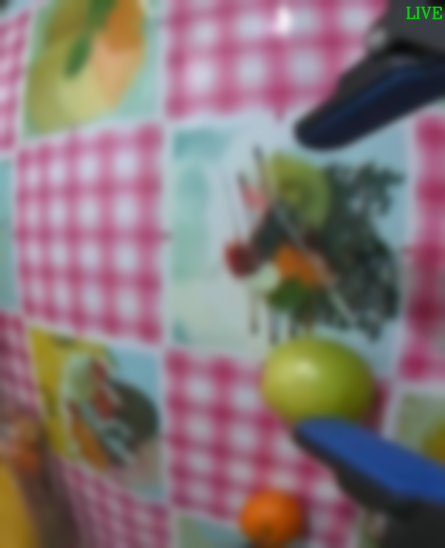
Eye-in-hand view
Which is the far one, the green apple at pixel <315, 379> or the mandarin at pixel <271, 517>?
mandarin

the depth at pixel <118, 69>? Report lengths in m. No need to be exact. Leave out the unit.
0.19

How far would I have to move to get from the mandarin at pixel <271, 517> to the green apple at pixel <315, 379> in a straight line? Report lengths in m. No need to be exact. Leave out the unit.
0.09

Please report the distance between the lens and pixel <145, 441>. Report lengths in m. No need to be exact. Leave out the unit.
0.22

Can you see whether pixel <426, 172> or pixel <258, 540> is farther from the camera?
pixel <258, 540>

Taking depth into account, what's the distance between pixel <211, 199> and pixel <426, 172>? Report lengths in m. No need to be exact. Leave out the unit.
0.10

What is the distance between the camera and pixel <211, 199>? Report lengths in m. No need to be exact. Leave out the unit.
0.18

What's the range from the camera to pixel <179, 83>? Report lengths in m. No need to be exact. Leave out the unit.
0.18

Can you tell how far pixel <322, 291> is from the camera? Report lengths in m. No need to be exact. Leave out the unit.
0.17

